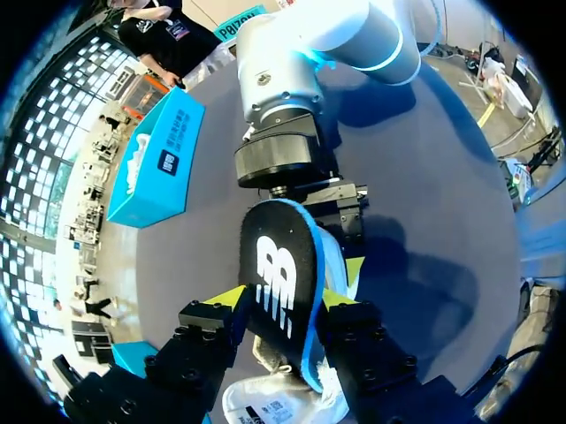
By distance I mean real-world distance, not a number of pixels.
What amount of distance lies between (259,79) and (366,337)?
0.225 meters

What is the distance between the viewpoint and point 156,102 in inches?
90.03

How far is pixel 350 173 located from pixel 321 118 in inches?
4.89

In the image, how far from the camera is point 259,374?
231mm

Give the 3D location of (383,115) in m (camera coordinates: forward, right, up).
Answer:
(0.245, 0.170, 0.169)

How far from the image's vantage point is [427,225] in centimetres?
18.7

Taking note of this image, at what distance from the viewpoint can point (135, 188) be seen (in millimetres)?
287

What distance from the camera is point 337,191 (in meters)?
0.166

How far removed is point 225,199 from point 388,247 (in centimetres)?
29.0

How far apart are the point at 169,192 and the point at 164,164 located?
6.7 cm

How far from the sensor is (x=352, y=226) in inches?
6.74

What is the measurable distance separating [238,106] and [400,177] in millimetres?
416

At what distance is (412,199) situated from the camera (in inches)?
8.01

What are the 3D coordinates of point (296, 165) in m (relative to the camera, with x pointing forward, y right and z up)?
(0.123, 0.010, 0.034)

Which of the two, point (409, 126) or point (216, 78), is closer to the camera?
point (409, 126)

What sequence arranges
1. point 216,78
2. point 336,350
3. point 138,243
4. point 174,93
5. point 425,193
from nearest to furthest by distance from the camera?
point 336,350, point 425,193, point 174,93, point 138,243, point 216,78

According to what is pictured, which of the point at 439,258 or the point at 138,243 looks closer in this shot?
the point at 439,258

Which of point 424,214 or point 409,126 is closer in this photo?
point 424,214

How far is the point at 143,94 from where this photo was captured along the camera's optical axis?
2.021 metres

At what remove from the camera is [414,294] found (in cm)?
17.5

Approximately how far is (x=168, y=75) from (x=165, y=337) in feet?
4.219

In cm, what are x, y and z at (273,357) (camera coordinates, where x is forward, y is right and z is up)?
(13.8, -0.7, -13.2)

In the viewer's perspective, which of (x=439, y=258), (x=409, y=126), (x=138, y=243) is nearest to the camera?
(x=439, y=258)
